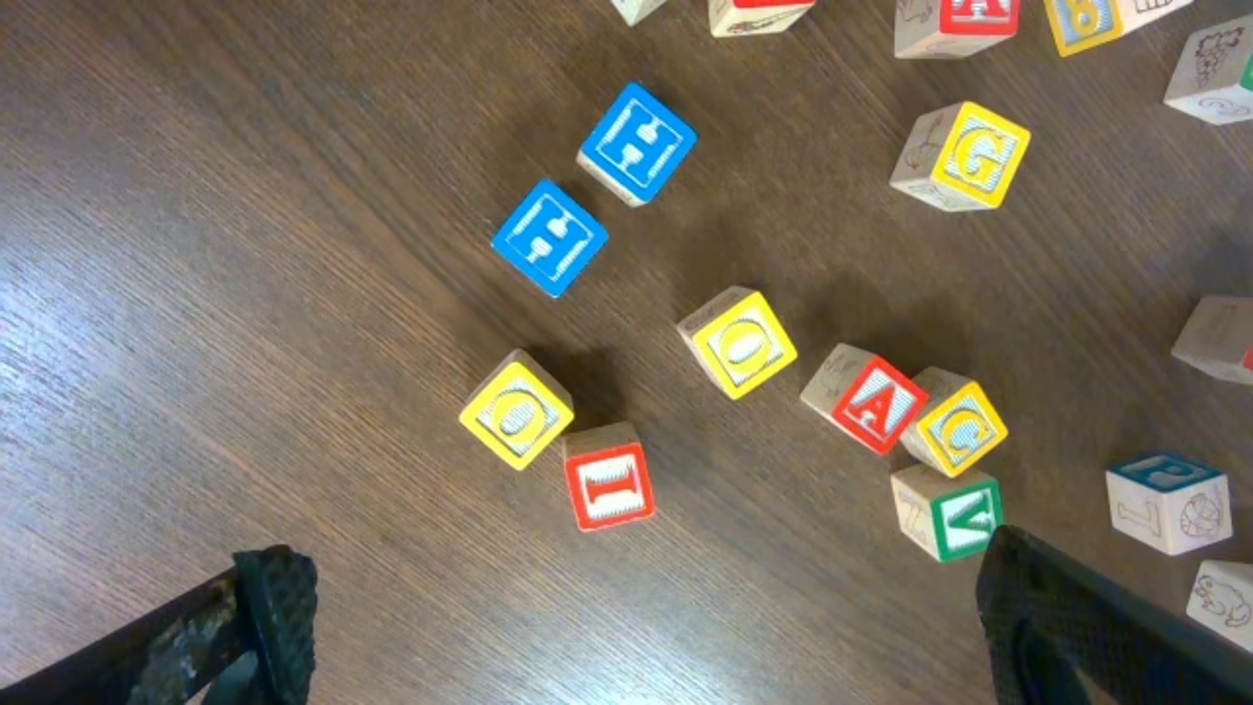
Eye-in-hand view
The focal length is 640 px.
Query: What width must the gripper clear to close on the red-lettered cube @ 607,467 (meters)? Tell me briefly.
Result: The real-world width of the red-lettered cube @ 607,467 is close to 0.030 metres.
